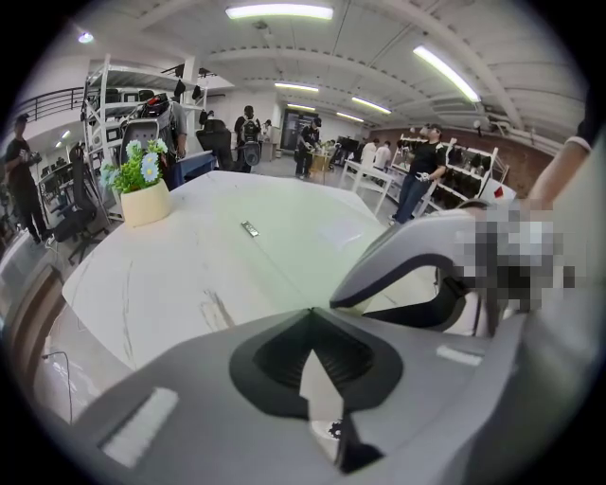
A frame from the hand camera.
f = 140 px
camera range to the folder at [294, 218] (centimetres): 34.7
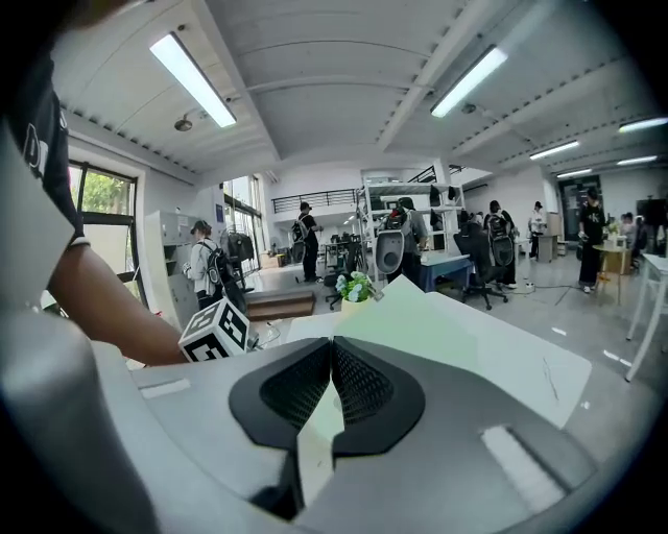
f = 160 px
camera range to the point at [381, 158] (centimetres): 275.9
